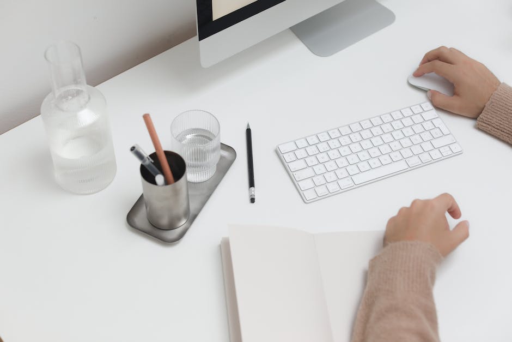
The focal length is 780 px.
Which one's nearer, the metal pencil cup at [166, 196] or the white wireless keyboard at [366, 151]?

the metal pencil cup

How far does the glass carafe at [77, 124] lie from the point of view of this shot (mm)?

approx. 1095 mm

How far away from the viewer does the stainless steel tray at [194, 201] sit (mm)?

approx. 1138 mm

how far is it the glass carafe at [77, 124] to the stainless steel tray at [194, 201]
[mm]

approx. 200 mm

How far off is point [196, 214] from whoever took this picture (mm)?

approx. 1122 mm

